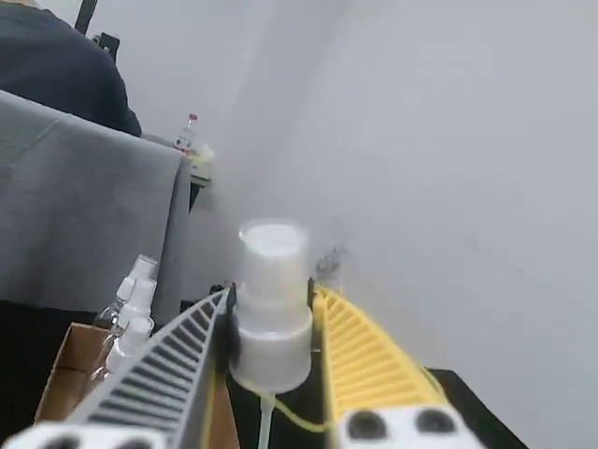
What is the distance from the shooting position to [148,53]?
2.267m

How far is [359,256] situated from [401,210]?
0.628 ft

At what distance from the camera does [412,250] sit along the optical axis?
43.96 inches

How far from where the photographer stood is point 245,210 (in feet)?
6.500

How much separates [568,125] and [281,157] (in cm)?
113.4

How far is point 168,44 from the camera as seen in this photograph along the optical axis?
7.494 ft

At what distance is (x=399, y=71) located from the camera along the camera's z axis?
133.6cm

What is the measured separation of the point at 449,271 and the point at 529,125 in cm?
36.8

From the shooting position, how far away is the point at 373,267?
3.988ft

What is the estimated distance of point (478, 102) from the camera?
1.062 meters

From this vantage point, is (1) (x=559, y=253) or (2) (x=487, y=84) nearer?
(1) (x=559, y=253)

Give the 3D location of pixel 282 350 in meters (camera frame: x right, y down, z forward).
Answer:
(-0.002, 0.037, 0.122)

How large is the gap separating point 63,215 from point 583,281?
3.005 ft

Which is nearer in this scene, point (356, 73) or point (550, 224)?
point (550, 224)

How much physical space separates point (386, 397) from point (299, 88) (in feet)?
6.134

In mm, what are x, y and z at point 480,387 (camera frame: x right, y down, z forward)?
(400, 350, 888)

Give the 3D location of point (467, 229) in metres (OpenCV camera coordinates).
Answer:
(0.420, 0.024, 0.999)

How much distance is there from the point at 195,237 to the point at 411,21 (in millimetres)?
1448

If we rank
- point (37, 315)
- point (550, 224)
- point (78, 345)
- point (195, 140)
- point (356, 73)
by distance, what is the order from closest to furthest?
1. point (78, 345)
2. point (37, 315)
3. point (550, 224)
4. point (356, 73)
5. point (195, 140)

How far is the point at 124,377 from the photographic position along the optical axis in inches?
3.56

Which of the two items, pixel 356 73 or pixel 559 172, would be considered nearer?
pixel 559 172

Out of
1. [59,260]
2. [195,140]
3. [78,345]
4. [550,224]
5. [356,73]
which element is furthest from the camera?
[195,140]

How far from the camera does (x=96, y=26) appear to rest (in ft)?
7.094
